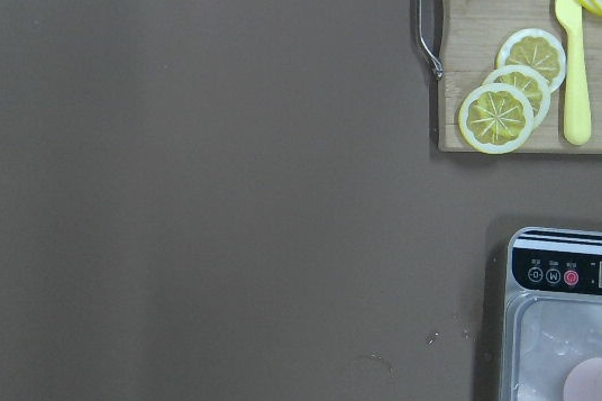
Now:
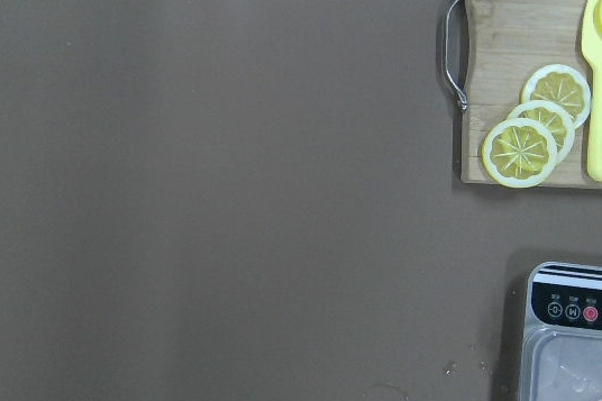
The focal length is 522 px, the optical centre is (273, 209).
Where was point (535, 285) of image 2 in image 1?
[515, 251]
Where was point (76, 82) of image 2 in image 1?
[46, 61]
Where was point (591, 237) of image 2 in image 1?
[570, 202]
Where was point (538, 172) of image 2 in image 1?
[515, 137]
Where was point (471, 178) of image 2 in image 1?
[448, 145]
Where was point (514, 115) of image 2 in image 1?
[490, 80]
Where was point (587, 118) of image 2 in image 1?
[563, 82]
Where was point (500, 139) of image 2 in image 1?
[476, 106]
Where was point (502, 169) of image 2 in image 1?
[479, 135]
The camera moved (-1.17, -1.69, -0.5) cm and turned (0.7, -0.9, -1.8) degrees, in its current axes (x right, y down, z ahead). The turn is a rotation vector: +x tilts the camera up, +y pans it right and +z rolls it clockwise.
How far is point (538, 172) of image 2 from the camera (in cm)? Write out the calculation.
In image 1: (515, 137)
Lens distortion: small
Without the rotation = (515, 137) rotated by (-0.7, 0.9, 1.8) degrees = (527, 151)
Shift in y = 151 - 172 = -21 px
Pixels from centre = 151 - 209 = -58 px
Depth = (focal length × move down - pixels from centre × move ahead) / shift = (522 × (-1.69) - (-58) × (-0.5)) / (-21) = (-882.18 - 29) / (-21) = -911.18 / (-21) = 43.4 cm
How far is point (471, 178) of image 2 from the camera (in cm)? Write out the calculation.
In image 1: (448, 145)
Lens distortion: small
Without the rotation = (448, 145) rotated by (-0.7, 0.9, 1.8) degrees = (459, 157)
Shift in y = 157 - 178 = -21 px
Pixels from centre = 157 - 209 = -52 px
Depth = (focal length × move down - pixels from centre × move ahead) / shift = (522 × (-1.69) - (-52) × (-0.5)) / (-21) = (-882.18 - 26) / (-21) = -908.18 / (-21) = 43.2 cm
